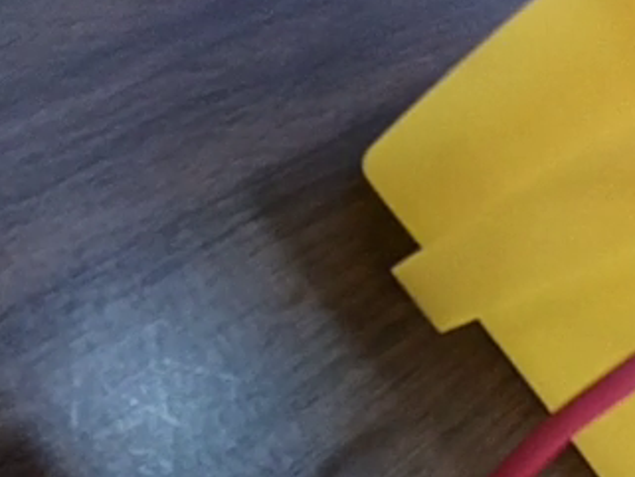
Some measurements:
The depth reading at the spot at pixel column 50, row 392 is 4 in.
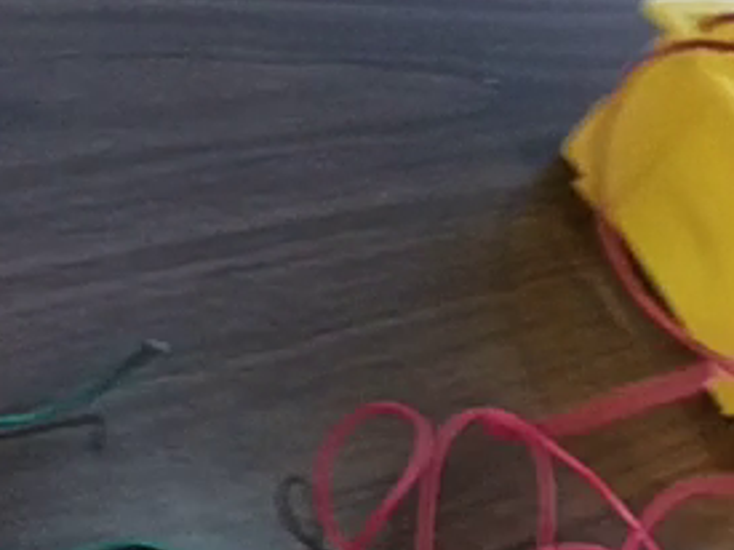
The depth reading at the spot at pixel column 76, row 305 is 9 in.
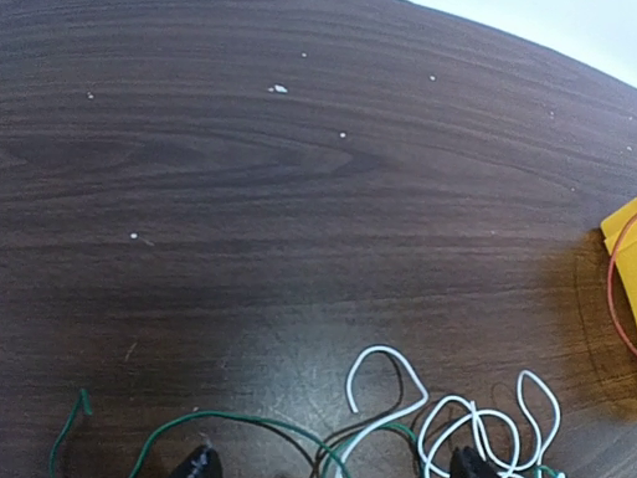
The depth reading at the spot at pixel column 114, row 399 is 6 in.
